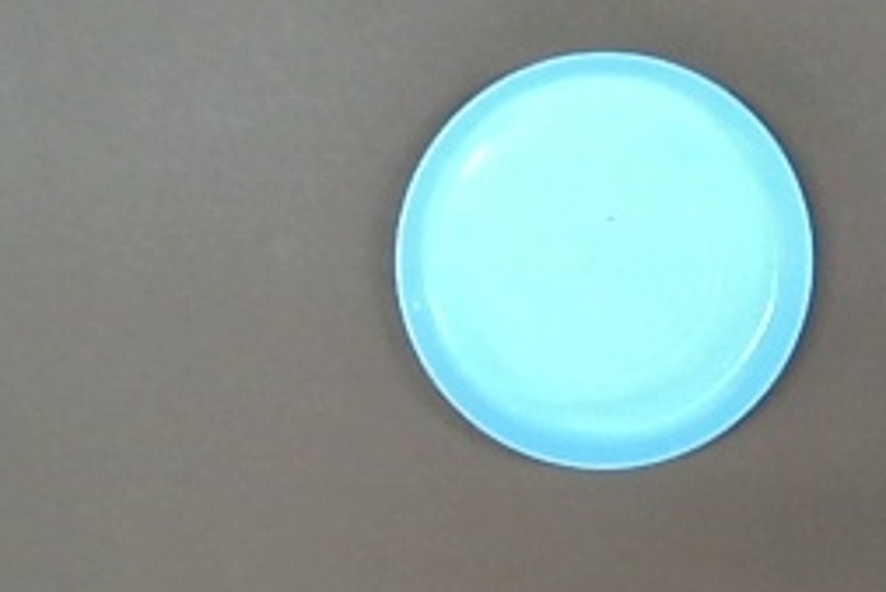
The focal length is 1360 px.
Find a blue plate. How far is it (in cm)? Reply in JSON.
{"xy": [600, 236], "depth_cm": 61.5}
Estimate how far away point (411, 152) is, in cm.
61.8
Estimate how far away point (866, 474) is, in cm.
63.8
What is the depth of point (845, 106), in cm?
61.4
